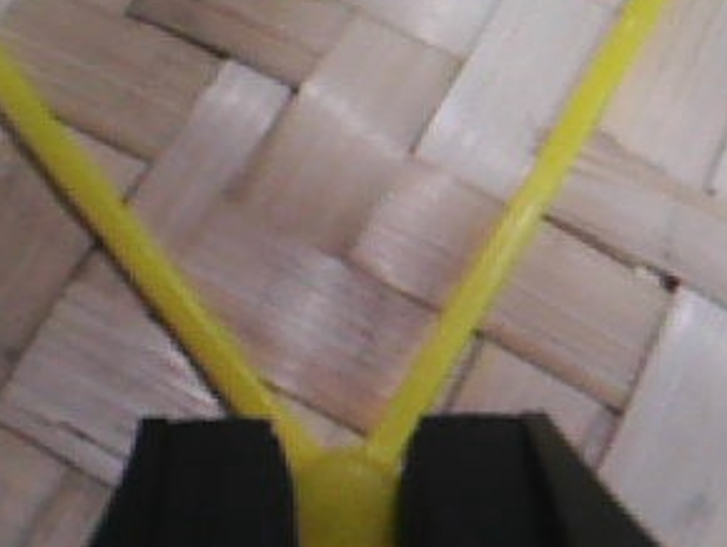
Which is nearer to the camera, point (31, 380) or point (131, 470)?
point (131, 470)

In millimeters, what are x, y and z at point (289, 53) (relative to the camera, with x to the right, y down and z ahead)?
(-9, -28, 153)

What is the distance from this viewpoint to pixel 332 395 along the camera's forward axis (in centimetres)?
14.0

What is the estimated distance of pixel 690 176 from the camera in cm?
15.6

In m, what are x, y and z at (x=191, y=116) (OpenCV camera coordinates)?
(-0.021, -0.019, 0.150)

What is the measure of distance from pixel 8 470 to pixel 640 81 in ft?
0.298

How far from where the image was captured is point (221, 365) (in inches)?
5.56

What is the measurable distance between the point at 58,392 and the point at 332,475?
3.5cm

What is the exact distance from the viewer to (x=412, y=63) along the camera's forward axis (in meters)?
0.155

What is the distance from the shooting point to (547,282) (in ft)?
0.490

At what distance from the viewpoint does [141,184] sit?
14.7cm

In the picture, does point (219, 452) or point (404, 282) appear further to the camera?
point (404, 282)

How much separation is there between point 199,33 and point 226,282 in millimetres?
33

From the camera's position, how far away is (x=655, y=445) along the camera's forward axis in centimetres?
14.7

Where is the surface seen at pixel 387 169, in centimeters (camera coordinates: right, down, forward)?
(0.3, -1.3, 15.0)

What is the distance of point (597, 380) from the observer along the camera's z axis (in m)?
0.147

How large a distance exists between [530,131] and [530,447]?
5.5 cm

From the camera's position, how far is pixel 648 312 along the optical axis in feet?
0.494

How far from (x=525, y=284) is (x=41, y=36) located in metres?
0.067

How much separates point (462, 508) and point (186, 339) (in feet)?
0.158
